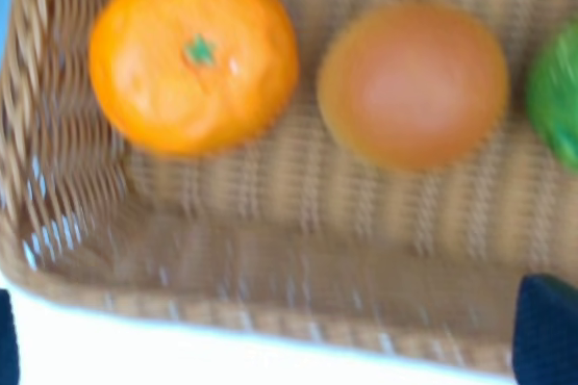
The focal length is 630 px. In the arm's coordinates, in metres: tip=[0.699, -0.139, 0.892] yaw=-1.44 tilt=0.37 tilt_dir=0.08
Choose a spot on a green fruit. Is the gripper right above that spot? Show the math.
Green fruit: pixel (557, 104)
Where the gripper would land: (246, 218)
Gap right in the image ~ 0.107 m
Gap up in the image ~ 0.044 m
Image right, in the arm's axes = (cos(yaw), sin(yaw)) = (cos(-1.44), sin(-1.44)) = (0.130, -0.991)
Image up, in the arm's axes = (-sin(yaw), cos(yaw)) = (0.991, 0.130)
Move = gap right * image right + gap up * image up = 0.107 * (0.130, -0.991) + 0.044 * (0.991, 0.130) = (0.058, -0.100) m
New position = tip + move = (0.699, -0.139) + (0.058, -0.100) = (0.757, -0.239) m
Length of the move = sqrt(0.058**2 + (-0.100)**2) = 0.116 m
Lined up (within 0.02 m)? 0.116 >= 0.02, so no
